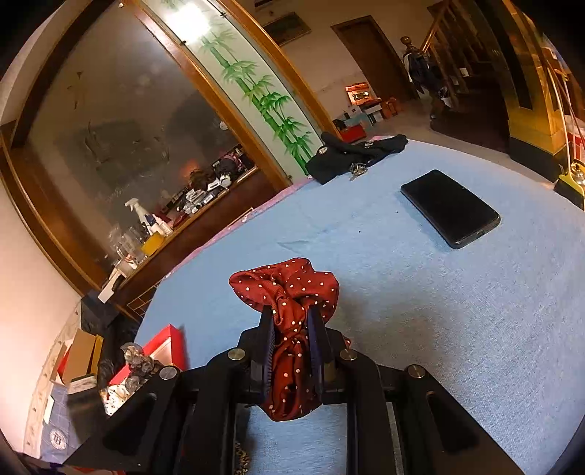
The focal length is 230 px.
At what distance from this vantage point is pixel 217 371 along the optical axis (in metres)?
0.063

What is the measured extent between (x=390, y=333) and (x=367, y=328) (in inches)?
0.96

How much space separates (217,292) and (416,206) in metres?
0.375

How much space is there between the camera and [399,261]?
230mm

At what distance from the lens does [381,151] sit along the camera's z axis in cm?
42.2

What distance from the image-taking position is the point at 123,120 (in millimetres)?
655

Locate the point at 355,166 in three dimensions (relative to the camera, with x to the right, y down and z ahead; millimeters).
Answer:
(148, -191, 460)

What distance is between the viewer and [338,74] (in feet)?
9.955

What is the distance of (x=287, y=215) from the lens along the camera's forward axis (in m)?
0.494

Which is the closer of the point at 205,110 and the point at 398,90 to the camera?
the point at 205,110

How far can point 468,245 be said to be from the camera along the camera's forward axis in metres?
0.180

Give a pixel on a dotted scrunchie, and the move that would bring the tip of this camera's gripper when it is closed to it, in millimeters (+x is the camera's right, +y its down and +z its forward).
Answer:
(289, 288), offset (-1, -17, -9)

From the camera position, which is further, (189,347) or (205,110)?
(205,110)

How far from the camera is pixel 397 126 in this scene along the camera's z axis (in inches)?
104.45

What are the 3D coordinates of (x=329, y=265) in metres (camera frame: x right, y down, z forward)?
(0.054, 0.018, 0.295)

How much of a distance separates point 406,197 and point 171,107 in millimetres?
901

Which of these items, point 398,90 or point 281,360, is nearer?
point 281,360

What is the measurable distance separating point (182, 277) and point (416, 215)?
1.989ft
